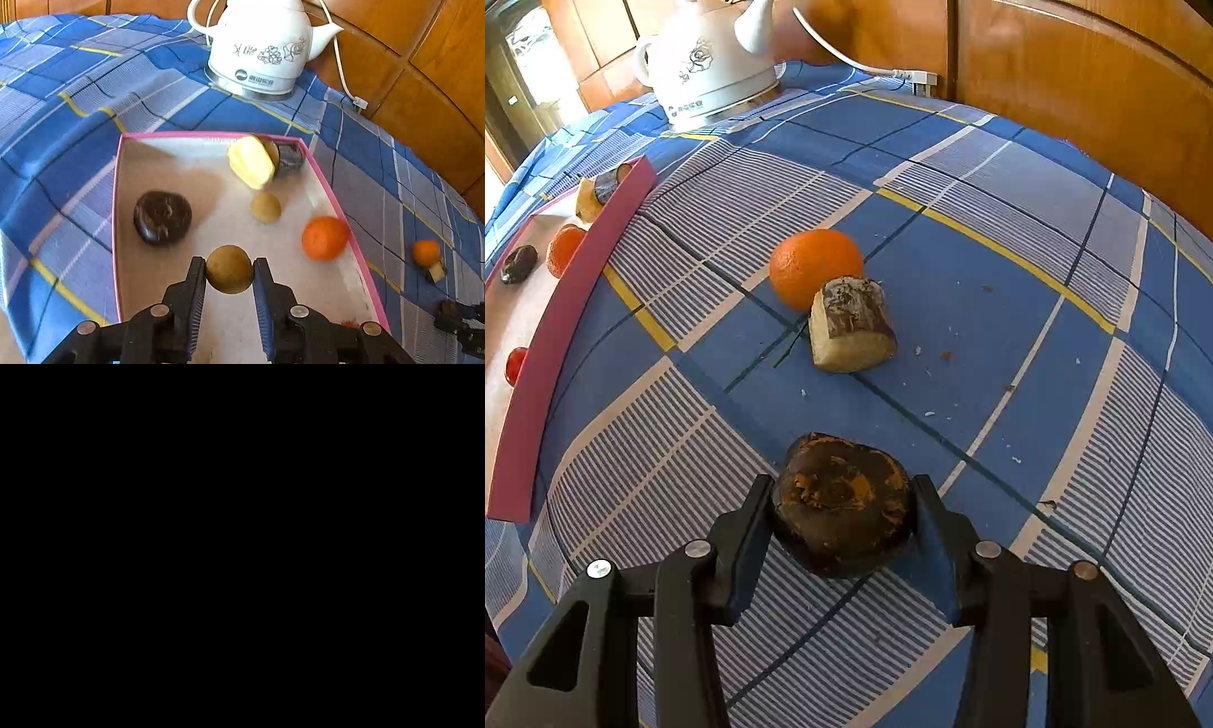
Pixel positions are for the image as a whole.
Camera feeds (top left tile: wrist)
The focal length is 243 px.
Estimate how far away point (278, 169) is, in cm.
22.8
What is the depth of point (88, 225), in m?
0.171
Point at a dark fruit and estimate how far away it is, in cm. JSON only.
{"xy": [162, 216], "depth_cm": 16.5}
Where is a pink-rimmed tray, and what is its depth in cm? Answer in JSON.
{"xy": [117, 202], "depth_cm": 16.1}
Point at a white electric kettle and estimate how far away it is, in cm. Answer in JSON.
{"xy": [261, 48], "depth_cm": 27.6}
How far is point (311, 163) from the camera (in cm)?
23.9
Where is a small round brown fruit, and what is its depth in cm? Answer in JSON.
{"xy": [229, 268], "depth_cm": 10.9}
